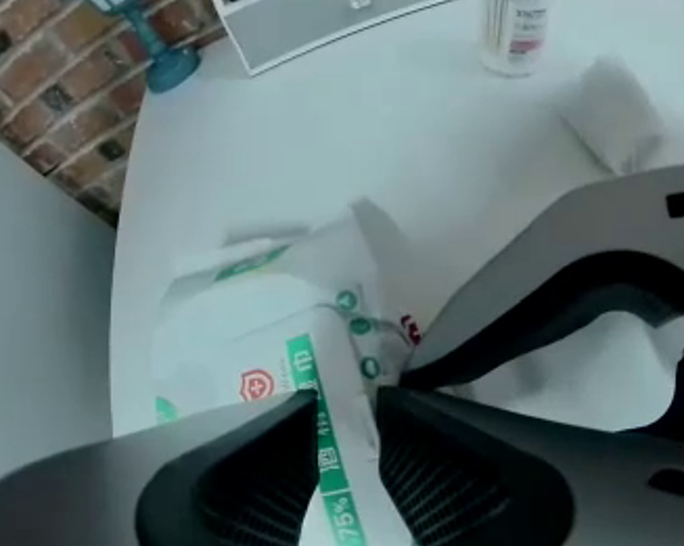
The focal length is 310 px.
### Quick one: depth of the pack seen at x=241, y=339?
I'd estimate 12.6 cm.

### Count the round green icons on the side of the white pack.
Three.

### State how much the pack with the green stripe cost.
Can't tell from the photo.

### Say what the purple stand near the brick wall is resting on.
The stand is teal, not purple; it's on the white table.

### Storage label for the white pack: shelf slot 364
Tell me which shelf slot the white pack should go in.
The white pack should go in shelf slot 364.

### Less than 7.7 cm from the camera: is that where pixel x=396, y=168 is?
No.

